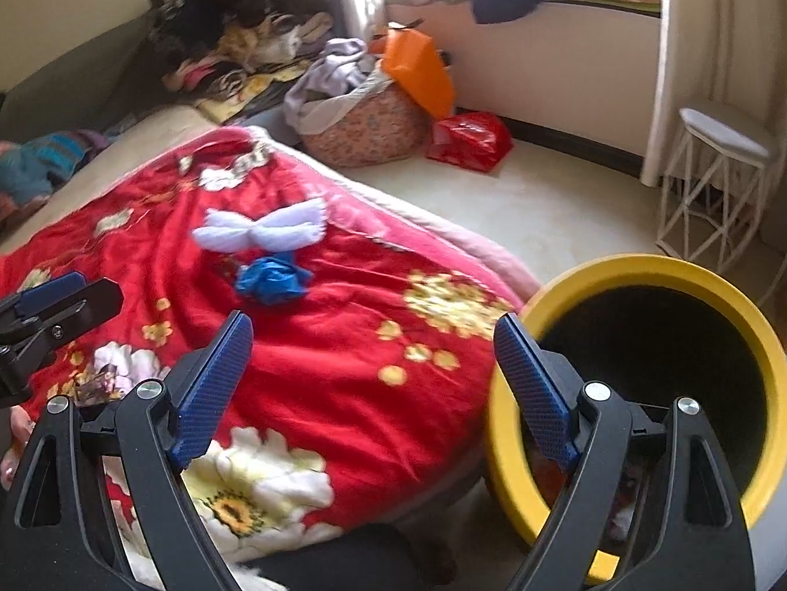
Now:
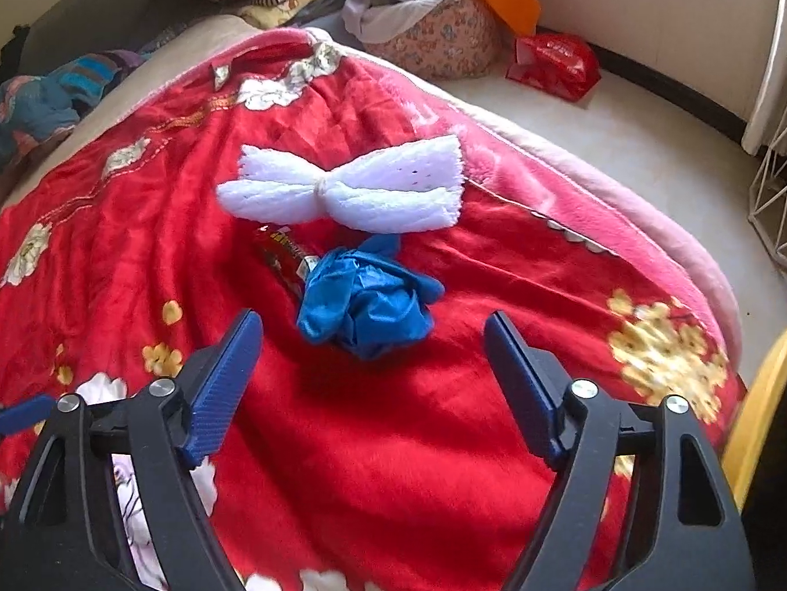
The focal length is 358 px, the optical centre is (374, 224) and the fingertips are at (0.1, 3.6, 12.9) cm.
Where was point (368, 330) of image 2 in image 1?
[268, 287]
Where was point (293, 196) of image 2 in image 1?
[235, 235]
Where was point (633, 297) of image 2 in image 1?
[425, 272]
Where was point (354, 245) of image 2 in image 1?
[268, 259]
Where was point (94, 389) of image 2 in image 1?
[107, 351]
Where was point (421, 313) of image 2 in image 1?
[298, 282]
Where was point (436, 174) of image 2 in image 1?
[308, 217]
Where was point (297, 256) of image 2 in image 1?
[237, 266]
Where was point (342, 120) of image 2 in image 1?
[267, 195]
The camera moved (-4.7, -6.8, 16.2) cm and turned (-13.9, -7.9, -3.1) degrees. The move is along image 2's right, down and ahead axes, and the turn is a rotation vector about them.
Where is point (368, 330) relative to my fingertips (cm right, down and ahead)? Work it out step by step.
Same point in image 1: (268, 287)
Lens distortion: small
With the camera's turn undone = (268, 287) rotated by (13.9, 7.9, 3.1) degrees = (320, 195)
Disparity in y = 195 - 330 = -135 px
Pixels from centre = 195 - 224 = -29 px
Depth = (focal length × move down - pixels from centre × move ahead) / disparity = (358 × (-6.8) - (-29) × 16.2) / (-135) = (-2434.4 - (-469.8)) / (-135) = -1964.6 / (-135) = 14.6 cm
Right of the camera = (x - centre x) × depth / focal length = (368 - 374) × 14.6 / 358 = -0.2 cm
Down from the camera = (y - centre y) × depth / focal length = (330 - 224) × 14.6 / 358 = 4.3 cm
Offset = (right, down, depth) - fingertips = (-0.2, 4.3, 14.6) - (0.1, 3.6, 12.9) = (-0.3, 0.7, 1.7) cm
Would the fingertips close on that exact spot? maybe
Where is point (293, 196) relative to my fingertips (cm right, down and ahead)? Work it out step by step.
Same point in image 1: (235, 235)
Lens distortion: small
With the camera's turn undone = (235, 235) rotated by (13.9, 7.9, 3.1) degrees = (289, 142)
Disparity in y = 142 - 196 = -54 px
Pixels from centre = 142 - 224 = -82 px
Depth = (focal length × move down - pixels from centre × move ahead) / disparity = (358 × (-6.8) - (-82) × 16.2) / (-54) = (-2434.4 - (-1328.4)) / (-54) = -1106 / (-54) = 20.5 cm
Right of the camera = (x - centre x) × depth / focal length = (293 - 374) × 20.5 / 358 = -4.6 cm
Down from the camera = (y - centre y) × depth / focal length = (196 - 224) × 20.5 / 358 = -1.6 cm
Offset = (right, down, depth) - fingertips = (-4.6, -1.6, 20.5) - (0.1, 3.6, 12.9) = (-4.7, -5.2, 7.6) cm
Would the fingertips close on that exact spot? no
